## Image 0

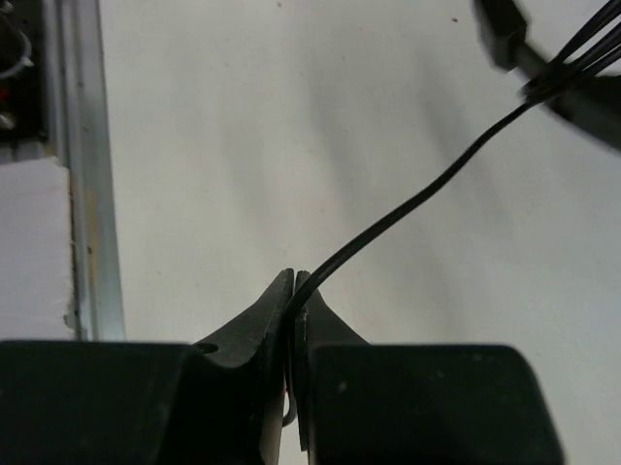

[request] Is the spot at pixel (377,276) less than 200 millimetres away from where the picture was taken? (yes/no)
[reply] no
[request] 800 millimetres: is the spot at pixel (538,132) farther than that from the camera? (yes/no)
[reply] no
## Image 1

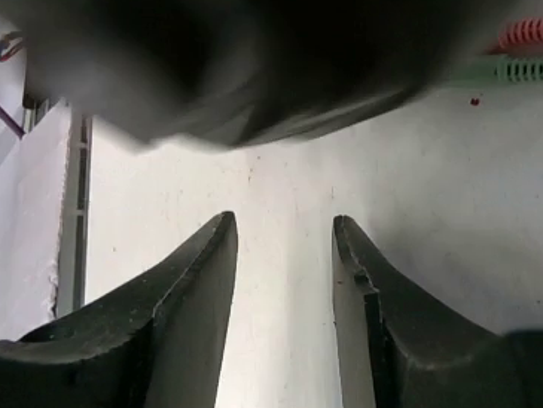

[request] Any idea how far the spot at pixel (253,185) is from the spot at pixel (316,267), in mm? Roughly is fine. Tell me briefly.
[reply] It comes to 48 millimetres.
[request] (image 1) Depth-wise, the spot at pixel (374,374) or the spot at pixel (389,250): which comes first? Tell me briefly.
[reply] The spot at pixel (374,374), it seems.
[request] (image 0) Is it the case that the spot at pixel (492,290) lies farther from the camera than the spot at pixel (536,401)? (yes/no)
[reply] yes
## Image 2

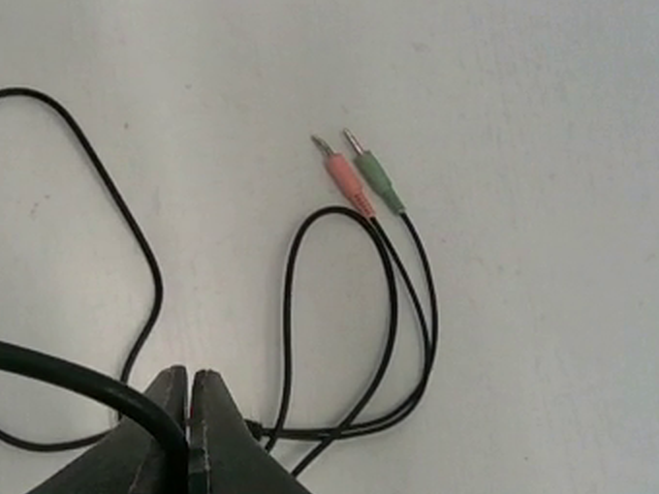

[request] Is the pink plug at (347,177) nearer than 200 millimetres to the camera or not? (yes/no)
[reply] no
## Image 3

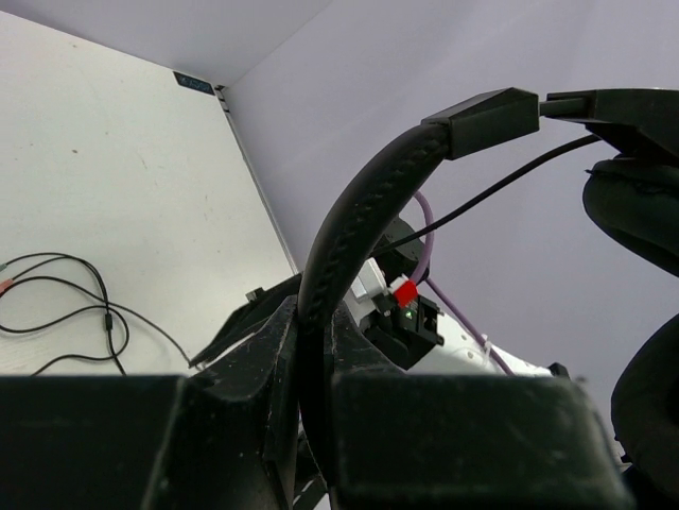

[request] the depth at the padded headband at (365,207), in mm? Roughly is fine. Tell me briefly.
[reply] I'd say 107 millimetres.
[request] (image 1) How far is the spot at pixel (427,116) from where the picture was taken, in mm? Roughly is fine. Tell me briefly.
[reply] The depth is 159 millimetres.
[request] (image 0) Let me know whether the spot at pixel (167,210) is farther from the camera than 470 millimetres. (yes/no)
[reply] no
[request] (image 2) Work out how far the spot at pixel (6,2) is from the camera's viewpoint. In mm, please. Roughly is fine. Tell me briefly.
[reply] Around 335 millimetres.
